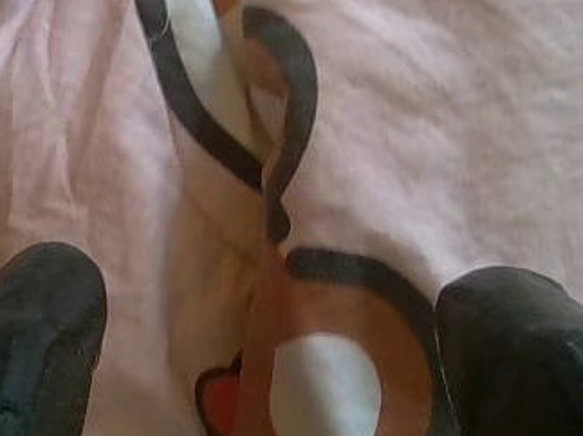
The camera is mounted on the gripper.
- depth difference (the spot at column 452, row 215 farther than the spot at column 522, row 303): 4 inches
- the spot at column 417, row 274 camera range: 8 inches
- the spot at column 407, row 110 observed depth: 8 inches
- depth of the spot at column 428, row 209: 8 inches
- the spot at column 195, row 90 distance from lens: 9 inches
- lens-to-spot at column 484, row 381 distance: 4 inches
